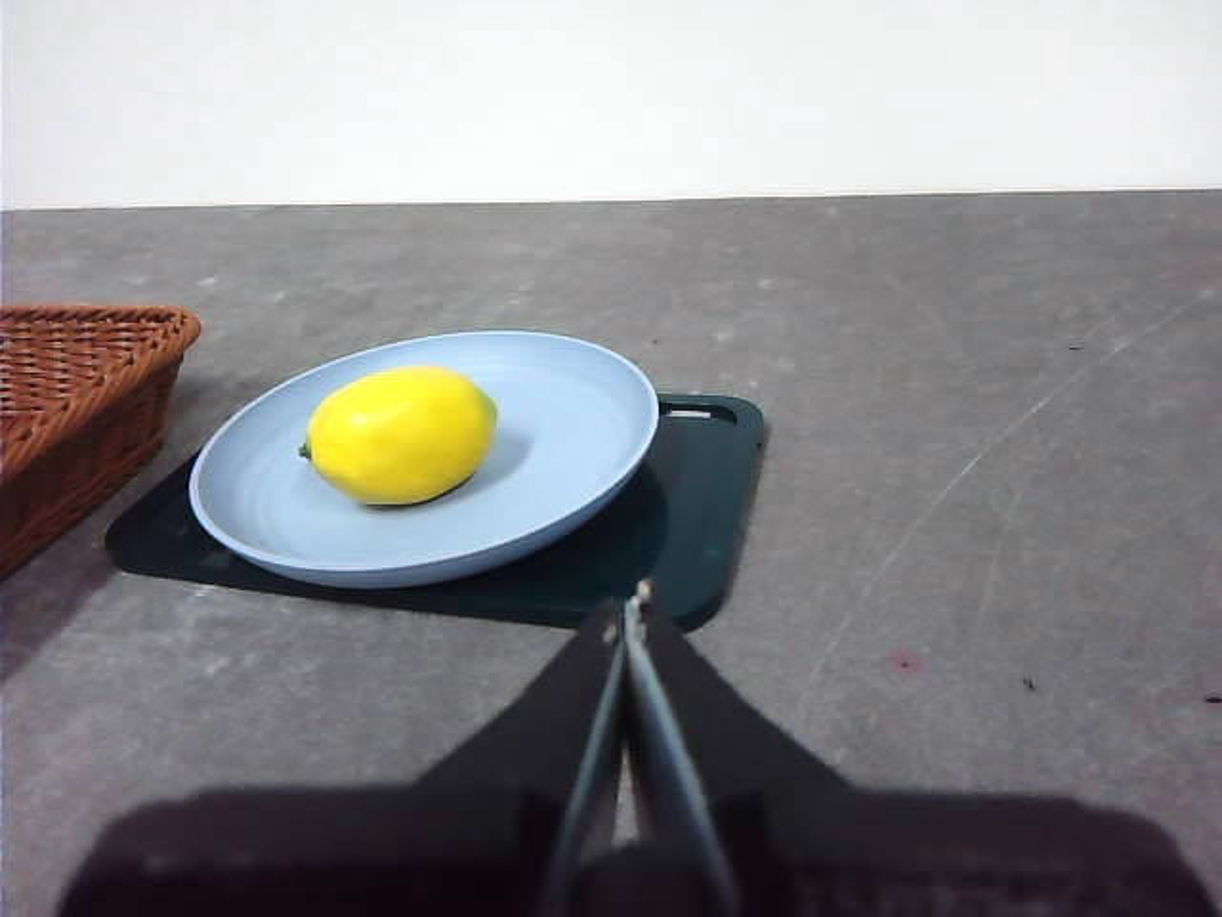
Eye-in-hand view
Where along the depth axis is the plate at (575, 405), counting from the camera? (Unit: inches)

Looks like 16.3 inches.

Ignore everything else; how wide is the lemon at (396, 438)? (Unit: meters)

Approximately 0.073 meters.

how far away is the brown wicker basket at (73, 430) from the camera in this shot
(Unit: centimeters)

Approximately 35.4 centimeters.

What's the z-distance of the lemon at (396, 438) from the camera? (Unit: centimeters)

About 33.7 centimeters from the camera.

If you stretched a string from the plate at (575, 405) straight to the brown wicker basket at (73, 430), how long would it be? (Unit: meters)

Approximately 0.211 meters.

